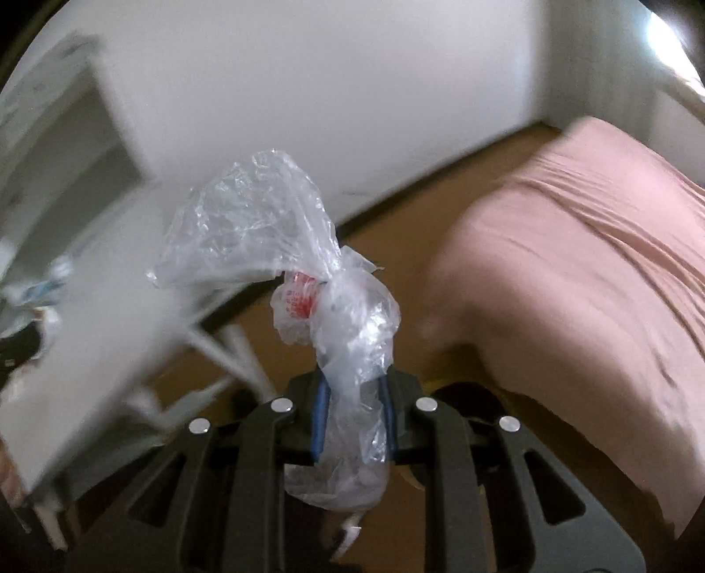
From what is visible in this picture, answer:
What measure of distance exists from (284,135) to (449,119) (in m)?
0.862

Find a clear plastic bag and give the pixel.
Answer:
(265, 229)

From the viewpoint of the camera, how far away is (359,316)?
0.310ft

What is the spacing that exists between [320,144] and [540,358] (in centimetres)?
83.5

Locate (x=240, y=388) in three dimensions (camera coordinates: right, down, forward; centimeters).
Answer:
(-35.2, 31.0, 75.7)

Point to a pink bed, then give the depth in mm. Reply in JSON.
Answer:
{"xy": [573, 265], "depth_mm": 394}

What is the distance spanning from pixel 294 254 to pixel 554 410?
57.7cm

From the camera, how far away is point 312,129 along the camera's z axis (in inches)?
28.83

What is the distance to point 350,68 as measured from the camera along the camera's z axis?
25.69 inches

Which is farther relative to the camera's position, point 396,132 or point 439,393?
point 396,132

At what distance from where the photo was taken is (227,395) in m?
0.750

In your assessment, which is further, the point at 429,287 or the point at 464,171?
the point at 464,171

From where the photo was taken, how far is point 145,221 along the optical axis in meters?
0.298

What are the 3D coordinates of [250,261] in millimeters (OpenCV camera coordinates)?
(-45, -12, 113)

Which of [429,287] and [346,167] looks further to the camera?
[346,167]

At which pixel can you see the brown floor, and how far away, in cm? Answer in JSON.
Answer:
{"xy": [419, 247], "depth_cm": 104.1}

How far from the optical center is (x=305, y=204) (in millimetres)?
119

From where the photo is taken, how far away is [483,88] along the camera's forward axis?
1.053 meters

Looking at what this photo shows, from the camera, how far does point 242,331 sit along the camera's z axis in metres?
0.925

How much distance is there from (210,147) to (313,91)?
1.142 ft
